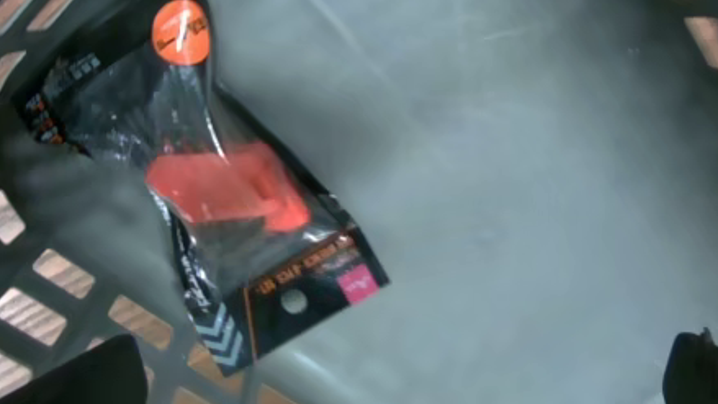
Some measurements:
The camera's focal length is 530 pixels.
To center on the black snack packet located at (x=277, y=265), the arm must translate left.
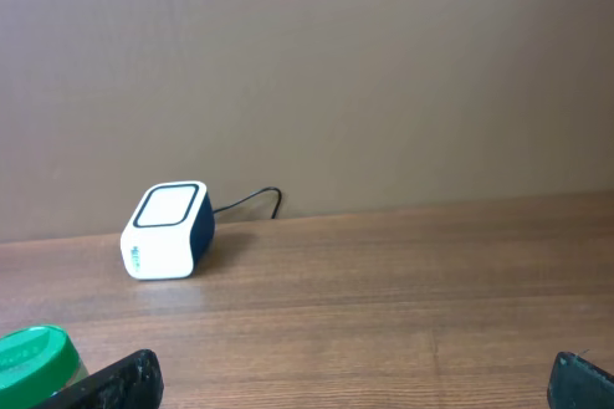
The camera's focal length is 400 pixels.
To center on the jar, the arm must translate left.
